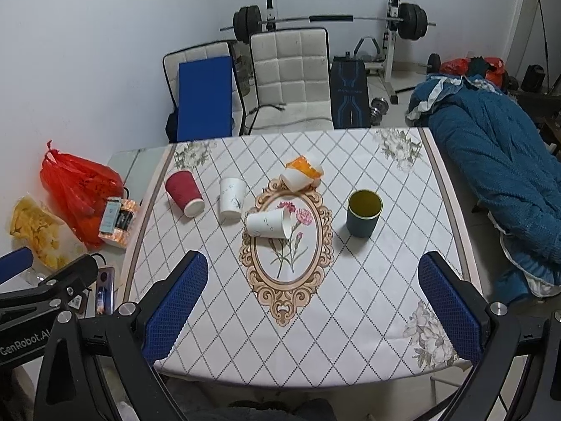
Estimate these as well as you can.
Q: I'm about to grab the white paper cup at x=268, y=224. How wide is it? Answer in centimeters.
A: 6 cm
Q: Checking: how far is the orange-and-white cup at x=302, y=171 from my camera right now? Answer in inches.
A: 25 in
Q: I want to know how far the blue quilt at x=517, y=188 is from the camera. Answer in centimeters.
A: 99 cm
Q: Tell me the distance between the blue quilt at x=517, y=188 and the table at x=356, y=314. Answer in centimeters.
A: 108 cm
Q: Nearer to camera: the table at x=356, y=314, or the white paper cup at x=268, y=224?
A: The table
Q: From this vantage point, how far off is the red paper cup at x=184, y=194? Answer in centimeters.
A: 61 cm
